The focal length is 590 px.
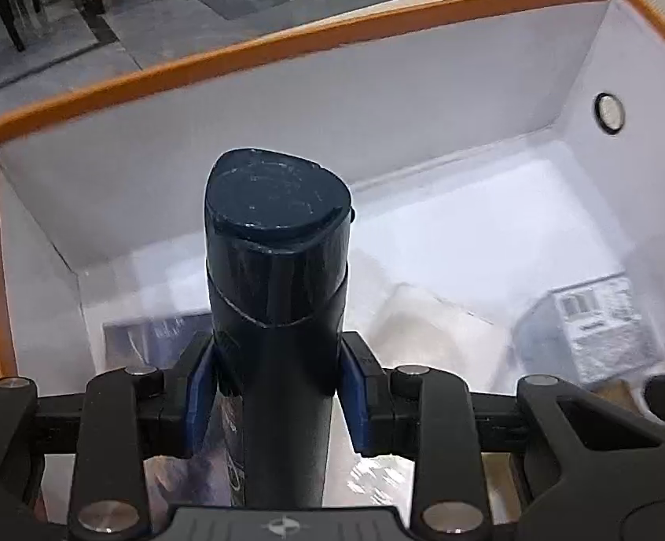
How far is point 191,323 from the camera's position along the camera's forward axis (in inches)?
9.43

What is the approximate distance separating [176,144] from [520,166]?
0.19 m

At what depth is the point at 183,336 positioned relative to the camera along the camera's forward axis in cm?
23.7

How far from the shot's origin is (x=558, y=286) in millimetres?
279

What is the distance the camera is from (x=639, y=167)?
0.905 feet

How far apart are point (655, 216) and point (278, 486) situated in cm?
24.1

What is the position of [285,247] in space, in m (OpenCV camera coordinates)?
(-0.008, -0.004, 0.099)

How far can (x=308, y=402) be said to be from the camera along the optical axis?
0.404ft

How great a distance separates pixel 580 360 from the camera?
0.22 m

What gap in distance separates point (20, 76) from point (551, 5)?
1739 millimetres

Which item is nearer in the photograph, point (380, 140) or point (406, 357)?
point (406, 357)

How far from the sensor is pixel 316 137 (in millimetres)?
251

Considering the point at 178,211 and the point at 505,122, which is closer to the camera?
the point at 178,211

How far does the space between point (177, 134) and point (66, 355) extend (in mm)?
97

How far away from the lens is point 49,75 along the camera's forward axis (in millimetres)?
1507

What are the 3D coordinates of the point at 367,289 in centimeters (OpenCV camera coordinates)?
(1.6, 0.9, 27.4)

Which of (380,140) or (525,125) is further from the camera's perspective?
(525,125)

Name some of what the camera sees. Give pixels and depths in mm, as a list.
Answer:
- bottle (275,279): 102 mm
- packet (594,318): 230 mm
